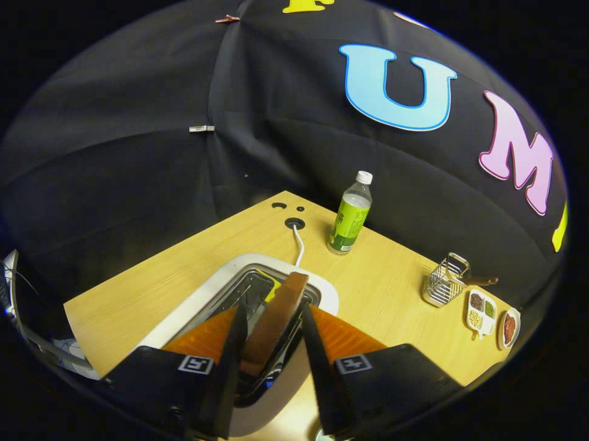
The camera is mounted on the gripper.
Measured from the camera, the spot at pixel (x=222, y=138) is 69.1cm away.
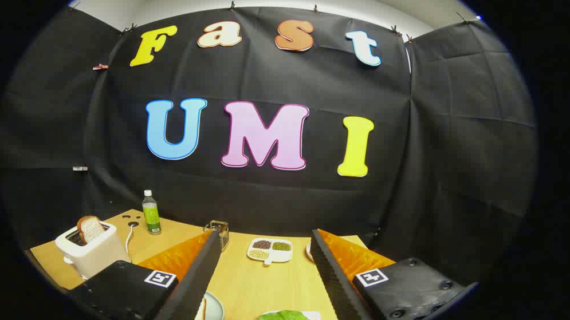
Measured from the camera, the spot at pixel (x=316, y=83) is 78.4cm away.
